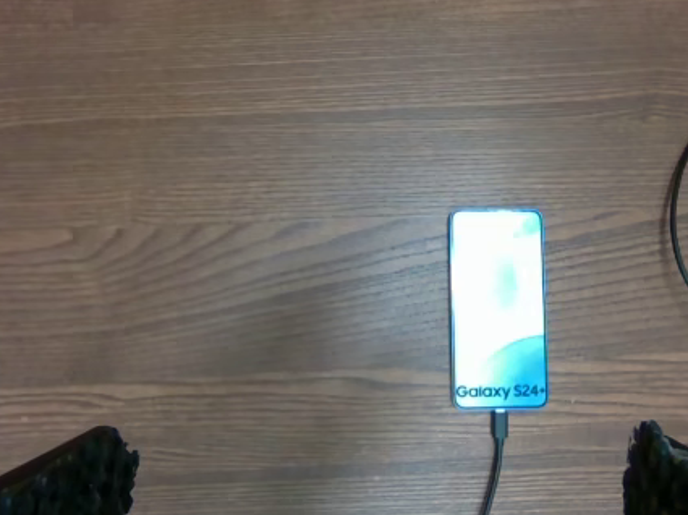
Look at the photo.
Q: Before I go further, how long is the phone?
Options: 6.3 cm | 9.9 cm | 15.6 cm | 24.6 cm
A: 15.6 cm
Q: width of the phone?
Options: 7.5 cm | 11.5 cm | 27.3 cm | 17.8 cm
A: 7.5 cm
